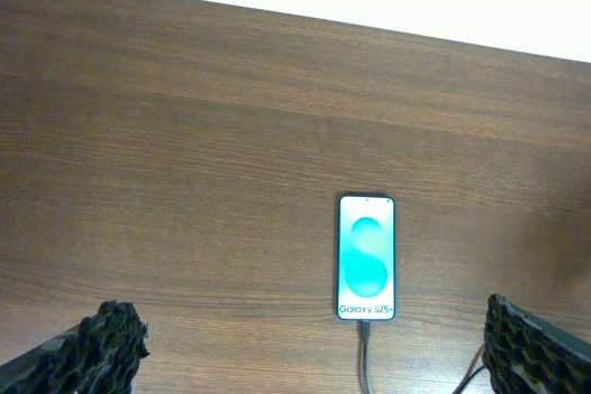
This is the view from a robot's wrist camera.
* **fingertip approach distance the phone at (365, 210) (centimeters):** 35
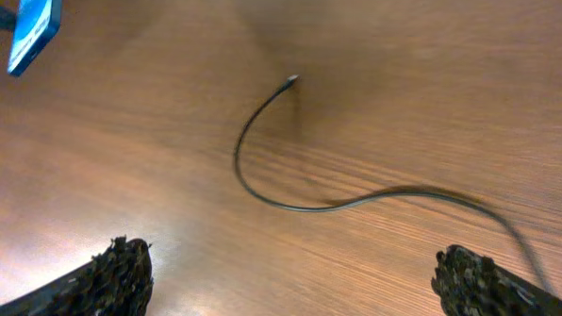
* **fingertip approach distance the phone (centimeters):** 22
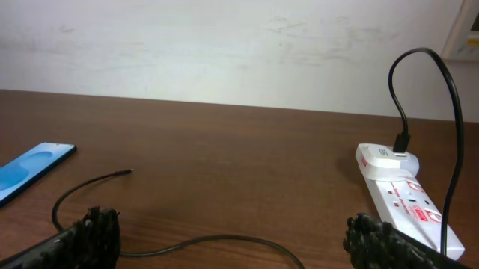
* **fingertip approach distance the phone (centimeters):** 25
